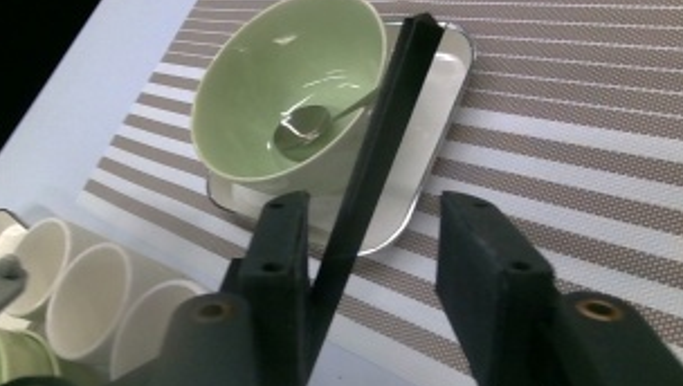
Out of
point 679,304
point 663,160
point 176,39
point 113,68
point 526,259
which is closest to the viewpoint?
point 526,259

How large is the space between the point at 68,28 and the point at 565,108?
74.6cm

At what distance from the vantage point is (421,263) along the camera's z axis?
25.3 cm

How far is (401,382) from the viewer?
232 millimetres

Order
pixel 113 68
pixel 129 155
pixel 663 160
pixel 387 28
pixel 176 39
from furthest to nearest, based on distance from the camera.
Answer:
pixel 113 68, pixel 176 39, pixel 129 155, pixel 387 28, pixel 663 160

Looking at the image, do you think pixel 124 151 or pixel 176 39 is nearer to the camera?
pixel 124 151

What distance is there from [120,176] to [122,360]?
21.0 centimetres

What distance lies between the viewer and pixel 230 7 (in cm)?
43.3

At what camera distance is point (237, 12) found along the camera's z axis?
1.396ft

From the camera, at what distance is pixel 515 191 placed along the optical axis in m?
0.248

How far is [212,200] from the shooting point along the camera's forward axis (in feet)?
1.045

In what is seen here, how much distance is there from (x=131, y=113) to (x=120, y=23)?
14.4 cm

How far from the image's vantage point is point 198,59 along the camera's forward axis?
0.420 m

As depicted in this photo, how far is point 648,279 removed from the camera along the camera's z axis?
206 millimetres

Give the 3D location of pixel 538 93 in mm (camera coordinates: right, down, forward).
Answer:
(106, -54, 266)

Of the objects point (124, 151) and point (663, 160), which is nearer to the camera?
point (663, 160)

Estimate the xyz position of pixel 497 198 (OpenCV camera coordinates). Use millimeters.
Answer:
(79, 3, 250)

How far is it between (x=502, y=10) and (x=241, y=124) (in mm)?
174

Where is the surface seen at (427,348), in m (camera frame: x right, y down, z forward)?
(0.041, 0.075, 0.234)

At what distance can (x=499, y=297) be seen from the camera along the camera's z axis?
7.6 centimetres

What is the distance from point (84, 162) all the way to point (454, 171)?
13.23 inches

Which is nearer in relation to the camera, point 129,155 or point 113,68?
point 129,155

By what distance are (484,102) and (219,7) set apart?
0.906ft
